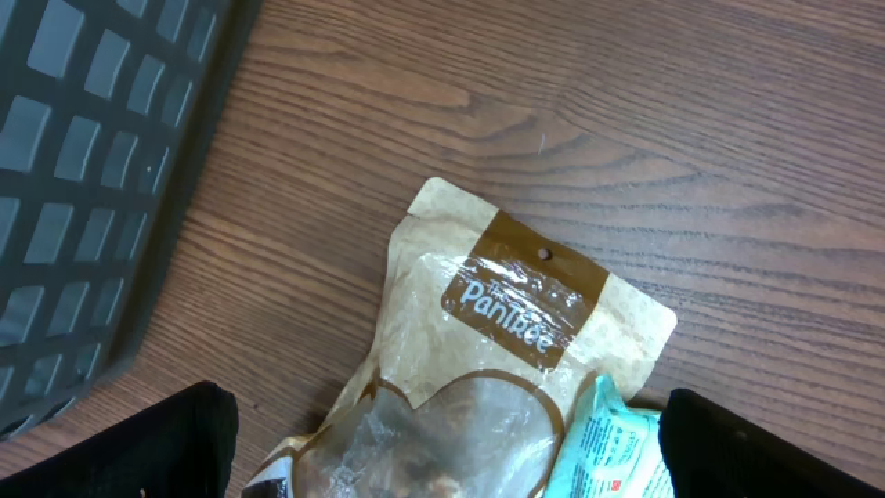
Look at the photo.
(1) What's the spacing between the jaw tips and the brown Panitee snack pouch?
Solution: 14.1 cm
(2) What is the two-direction offset between the gripper axis and the teal packet?
Solution: 8.0 cm right and 11.2 cm down
(3) Would moving the gripper 3.2 cm in its pointing direction leave it still before the teal packet?
Solution: yes
